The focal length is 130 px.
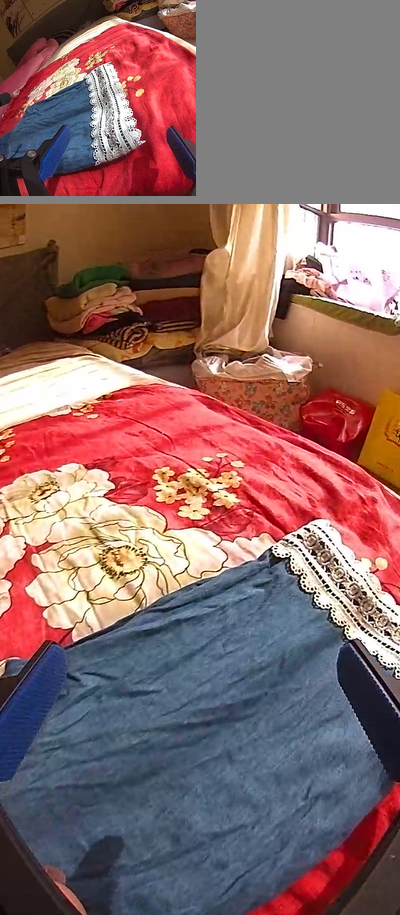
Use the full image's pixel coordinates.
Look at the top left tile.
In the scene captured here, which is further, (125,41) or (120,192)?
(125,41)

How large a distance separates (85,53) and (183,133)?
501 mm

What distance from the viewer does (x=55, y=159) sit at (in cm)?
8.8

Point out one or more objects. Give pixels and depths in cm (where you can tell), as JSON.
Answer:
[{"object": "white lace hem", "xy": [113, 114]}, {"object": "red floral blanket", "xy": [171, 85], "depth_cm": 16.9}, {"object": "pants", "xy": [61, 120], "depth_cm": 26.0}]

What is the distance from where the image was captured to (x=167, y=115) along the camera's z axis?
0.146 m

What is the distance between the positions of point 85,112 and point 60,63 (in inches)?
20.49

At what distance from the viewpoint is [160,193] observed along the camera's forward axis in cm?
9.6

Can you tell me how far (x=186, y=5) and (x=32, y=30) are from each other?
95.43 inches

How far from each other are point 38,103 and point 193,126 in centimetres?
35.6

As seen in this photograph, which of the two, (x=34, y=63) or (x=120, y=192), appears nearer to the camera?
(x=120, y=192)

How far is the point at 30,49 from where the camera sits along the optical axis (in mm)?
1423

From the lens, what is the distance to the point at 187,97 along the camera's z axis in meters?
0.141

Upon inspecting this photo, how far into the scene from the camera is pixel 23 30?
1.997 metres

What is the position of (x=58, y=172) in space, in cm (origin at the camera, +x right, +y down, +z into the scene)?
(-6.9, 11.9, 17.5)

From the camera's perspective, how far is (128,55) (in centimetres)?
29.5

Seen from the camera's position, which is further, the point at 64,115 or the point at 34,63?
the point at 34,63

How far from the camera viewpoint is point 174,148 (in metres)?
0.084

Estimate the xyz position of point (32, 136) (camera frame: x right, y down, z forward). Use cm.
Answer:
(-16.2, 9.2, 27.4)
